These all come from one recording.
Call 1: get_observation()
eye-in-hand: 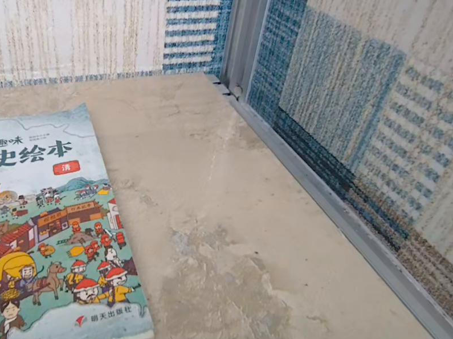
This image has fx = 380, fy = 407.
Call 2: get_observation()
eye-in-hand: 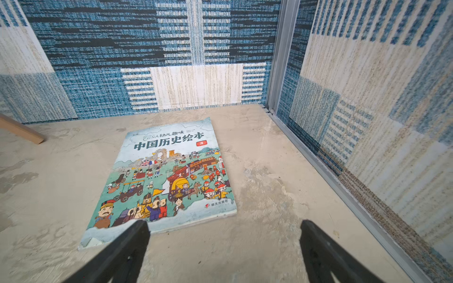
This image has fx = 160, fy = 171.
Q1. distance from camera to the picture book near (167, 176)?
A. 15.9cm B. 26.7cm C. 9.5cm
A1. B

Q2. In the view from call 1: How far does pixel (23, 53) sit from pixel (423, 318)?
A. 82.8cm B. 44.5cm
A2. B

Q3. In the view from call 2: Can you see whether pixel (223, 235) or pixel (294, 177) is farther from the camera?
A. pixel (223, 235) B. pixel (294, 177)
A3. B

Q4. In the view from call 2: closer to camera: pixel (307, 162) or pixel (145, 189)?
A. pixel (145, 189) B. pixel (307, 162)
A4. A

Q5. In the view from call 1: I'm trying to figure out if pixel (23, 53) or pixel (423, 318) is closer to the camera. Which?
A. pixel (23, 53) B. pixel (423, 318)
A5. B

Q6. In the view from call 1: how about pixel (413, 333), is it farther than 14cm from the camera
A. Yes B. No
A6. A

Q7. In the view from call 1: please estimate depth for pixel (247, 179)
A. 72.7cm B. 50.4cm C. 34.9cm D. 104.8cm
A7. C

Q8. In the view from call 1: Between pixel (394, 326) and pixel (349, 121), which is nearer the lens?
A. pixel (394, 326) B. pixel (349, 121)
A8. A

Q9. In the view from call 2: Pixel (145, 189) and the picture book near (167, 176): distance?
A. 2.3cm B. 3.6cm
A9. B

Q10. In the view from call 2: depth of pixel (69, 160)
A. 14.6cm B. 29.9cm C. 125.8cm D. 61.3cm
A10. B

